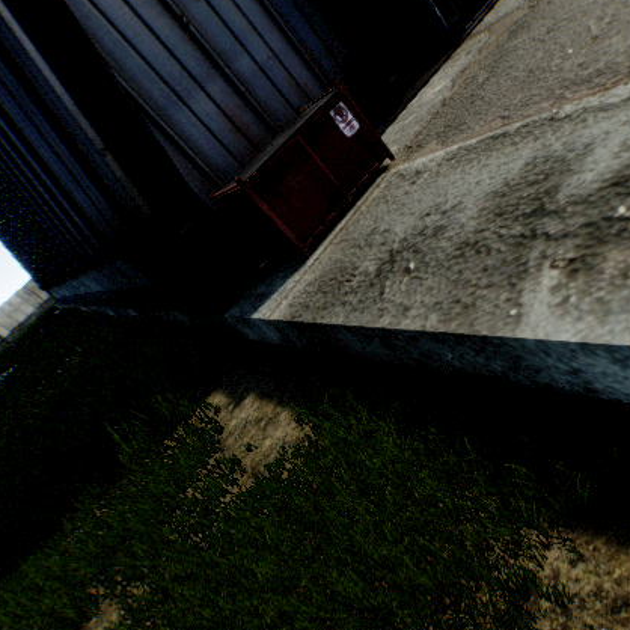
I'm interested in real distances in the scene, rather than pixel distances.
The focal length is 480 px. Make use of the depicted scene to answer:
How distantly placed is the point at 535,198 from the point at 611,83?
145 cm

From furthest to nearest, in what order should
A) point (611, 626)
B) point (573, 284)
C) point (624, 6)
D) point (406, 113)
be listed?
point (406, 113)
point (624, 6)
point (573, 284)
point (611, 626)

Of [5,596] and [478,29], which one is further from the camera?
[478,29]

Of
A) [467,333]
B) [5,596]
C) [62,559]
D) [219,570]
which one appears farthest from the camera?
[5,596]

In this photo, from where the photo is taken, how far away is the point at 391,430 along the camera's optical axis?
11.9ft

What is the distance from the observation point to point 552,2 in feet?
21.7

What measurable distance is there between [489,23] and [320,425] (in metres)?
8.30

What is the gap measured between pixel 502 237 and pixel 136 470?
17.4ft

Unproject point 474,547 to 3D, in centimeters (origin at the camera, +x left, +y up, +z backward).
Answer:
(-85, -123, -249)

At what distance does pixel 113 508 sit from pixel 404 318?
4.66m

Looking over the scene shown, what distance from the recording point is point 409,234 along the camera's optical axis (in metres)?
4.43

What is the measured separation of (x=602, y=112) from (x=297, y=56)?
5414 mm

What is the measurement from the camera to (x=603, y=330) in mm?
2128

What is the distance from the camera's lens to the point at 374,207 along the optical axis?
5650 millimetres

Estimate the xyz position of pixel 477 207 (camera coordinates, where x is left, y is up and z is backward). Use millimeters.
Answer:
(-1369, 908, -3863)

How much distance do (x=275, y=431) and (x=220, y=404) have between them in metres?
1.68

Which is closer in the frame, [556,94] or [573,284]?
[573,284]

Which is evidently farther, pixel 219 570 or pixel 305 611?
pixel 219 570

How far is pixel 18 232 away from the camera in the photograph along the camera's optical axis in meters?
24.6

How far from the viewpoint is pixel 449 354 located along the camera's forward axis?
3.24m

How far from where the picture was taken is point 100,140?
604cm

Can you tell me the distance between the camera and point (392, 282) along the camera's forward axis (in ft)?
13.1

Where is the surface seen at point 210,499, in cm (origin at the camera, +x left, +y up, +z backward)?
(95, -175, -483)
